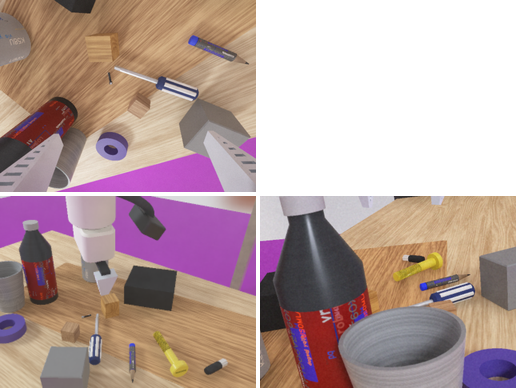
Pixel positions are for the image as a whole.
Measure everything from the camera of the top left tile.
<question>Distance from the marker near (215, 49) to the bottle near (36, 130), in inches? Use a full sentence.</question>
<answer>The Euclidean distance from the bottle near (36, 130) to the marker near (215, 49) measures 10.9 inches.</answer>
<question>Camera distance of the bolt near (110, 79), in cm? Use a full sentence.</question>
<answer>The range from the camera to the bolt near (110, 79) is 24.2 centimeters.</answer>
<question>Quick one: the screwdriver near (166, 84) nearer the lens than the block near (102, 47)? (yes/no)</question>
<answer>No.</answer>
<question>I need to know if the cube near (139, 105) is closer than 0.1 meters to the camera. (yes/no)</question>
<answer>No.</answer>
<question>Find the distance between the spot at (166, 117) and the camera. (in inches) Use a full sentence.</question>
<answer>The distance from the camera to the spot at (166, 117) is 10.4 inches.</answer>
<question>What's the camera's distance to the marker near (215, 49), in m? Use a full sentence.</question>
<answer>Seen from the camera, the marker near (215, 49) lies at a depth of 0.185 meters.</answer>
